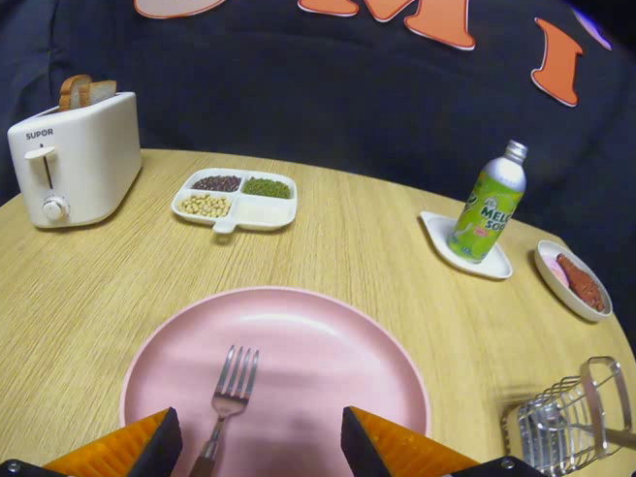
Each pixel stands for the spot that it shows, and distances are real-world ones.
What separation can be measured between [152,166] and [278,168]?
0.220m

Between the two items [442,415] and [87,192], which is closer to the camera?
[442,415]

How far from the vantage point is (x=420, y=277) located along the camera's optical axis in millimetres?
359

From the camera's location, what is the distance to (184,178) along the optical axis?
447 millimetres

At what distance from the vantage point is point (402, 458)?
84 mm

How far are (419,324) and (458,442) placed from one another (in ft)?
0.445

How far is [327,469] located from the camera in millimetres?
146

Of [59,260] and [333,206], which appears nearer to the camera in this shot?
[59,260]

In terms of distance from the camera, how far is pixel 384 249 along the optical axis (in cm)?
39.3

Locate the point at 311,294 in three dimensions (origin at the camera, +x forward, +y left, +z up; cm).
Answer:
(25.1, 0.5, -5.1)

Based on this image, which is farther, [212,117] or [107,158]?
[212,117]

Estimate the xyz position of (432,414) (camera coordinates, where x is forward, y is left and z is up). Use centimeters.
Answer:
(20.1, -9.8, -15.0)

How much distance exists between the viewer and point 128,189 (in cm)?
39.3

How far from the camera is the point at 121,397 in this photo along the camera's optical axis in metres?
0.137

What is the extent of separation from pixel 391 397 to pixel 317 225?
0.850 feet

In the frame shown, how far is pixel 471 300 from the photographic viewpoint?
347 millimetres

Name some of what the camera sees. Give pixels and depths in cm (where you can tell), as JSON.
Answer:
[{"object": "pink plate", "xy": [314, 363], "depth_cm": 21.8}, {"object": "wire cutlery holder", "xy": [572, 421]}, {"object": "toaster", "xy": [78, 163], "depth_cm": 24.0}, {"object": "divided tray", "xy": [270, 211], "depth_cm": 38.6}, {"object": "fork", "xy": [207, 450], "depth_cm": 12.8}]

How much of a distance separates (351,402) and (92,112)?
0.370m
